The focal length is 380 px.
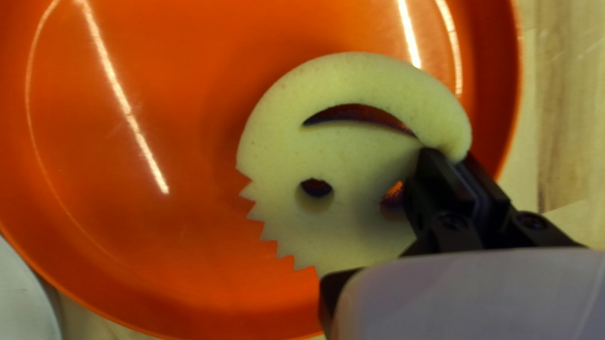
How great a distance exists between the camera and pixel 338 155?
5.92 inches

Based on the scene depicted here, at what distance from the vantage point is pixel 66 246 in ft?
0.621

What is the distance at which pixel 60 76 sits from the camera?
0.163 m

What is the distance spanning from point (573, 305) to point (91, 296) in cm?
20.8

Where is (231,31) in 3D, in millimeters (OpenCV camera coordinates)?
(-32, -63, 169)

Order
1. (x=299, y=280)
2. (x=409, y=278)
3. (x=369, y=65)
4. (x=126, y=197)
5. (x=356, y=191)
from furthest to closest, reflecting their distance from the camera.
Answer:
(x=299, y=280), (x=126, y=197), (x=356, y=191), (x=369, y=65), (x=409, y=278)

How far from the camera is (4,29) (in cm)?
14.6

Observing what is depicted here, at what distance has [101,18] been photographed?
157 mm

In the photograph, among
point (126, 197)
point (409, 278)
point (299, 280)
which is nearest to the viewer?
point (409, 278)

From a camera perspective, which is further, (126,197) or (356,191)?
(126,197)

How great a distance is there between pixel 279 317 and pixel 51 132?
0.535 ft

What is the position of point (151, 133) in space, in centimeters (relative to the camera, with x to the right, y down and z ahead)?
(-7.5, -1.8, 18.2)

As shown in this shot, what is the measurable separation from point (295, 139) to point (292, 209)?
3.4 cm

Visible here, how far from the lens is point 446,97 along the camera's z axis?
13.6 cm

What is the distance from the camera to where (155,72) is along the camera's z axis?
17.0 cm

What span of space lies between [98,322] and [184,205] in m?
0.101

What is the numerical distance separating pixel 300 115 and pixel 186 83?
0.215 feet

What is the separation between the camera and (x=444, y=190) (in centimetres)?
12.8

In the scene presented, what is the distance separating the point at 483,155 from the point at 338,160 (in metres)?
0.098

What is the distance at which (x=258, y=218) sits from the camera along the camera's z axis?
0.167 m

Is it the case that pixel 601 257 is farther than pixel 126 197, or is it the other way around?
pixel 126 197

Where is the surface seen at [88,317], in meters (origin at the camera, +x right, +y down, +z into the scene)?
(-0.132, 0.091, 0.223)

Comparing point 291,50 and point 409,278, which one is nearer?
point 409,278
